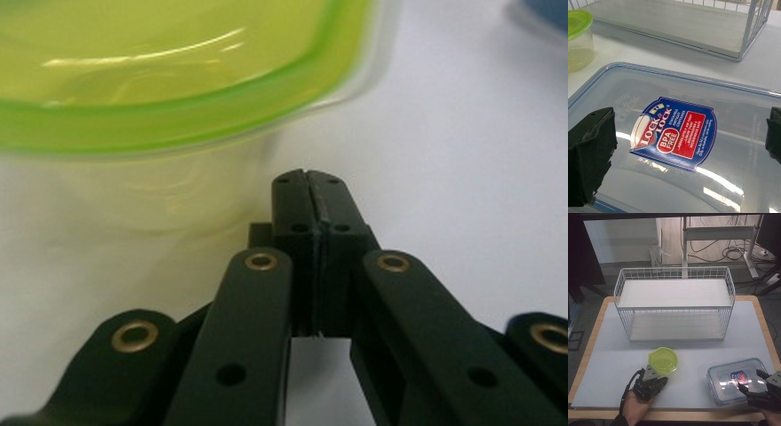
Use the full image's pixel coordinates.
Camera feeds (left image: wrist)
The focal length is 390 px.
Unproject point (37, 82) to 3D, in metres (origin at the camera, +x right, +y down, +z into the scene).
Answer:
(-0.076, -0.040, 0.117)

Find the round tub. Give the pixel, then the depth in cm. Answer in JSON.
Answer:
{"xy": [169, 167], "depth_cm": 12.1}

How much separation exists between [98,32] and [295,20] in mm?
77

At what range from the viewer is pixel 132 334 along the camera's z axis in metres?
0.06

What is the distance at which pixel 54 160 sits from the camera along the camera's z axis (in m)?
0.12

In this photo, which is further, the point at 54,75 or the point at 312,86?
the point at 312,86

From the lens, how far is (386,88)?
0.15 m

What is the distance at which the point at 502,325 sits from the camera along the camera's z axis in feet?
0.36

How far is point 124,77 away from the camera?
0.408 feet

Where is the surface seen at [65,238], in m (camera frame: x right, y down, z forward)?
(-0.061, 0.007, 0.107)

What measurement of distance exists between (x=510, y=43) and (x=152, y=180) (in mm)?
164

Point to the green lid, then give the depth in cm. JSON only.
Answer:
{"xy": [124, 80], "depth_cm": 12.3}

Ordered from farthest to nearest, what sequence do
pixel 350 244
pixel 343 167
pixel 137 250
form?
pixel 343 167 > pixel 137 250 > pixel 350 244

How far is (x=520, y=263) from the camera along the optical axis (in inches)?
4.77

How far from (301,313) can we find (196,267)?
38 mm

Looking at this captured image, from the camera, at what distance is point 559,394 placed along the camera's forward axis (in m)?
0.05

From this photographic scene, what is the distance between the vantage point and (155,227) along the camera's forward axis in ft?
0.36

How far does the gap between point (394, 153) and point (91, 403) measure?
0.12 metres

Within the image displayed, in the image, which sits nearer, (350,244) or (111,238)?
(350,244)
